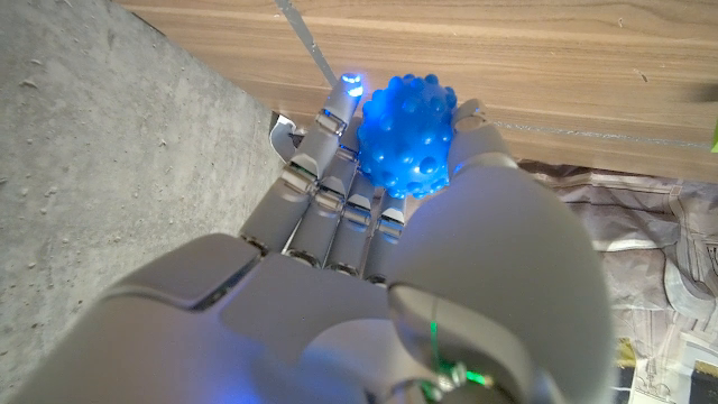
Find the depth of the point at (231, 119).
(A) 357 mm
(B) 517 mm
B
How much is the distance from the point at (377, 76) to the point at (182, 232)?
(A) 223 mm
(B) 415 mm
(C) 119 mm
B
camera distance: the point at (277, 100) less than the point at (182, 232)?
(A) No
(B) Yes
A
Which is farther from the spot the photo was taken from, the point at (541, 35) or the point at (377, 76)?
(A) the point at (377, 76)
(B) the point at (541, 35)
A
Quick one: depth of the point at (104, 127)?
(A) 306 mm
(B) 1188 mm
(C) 2342 mm
(D) 602 mm
A
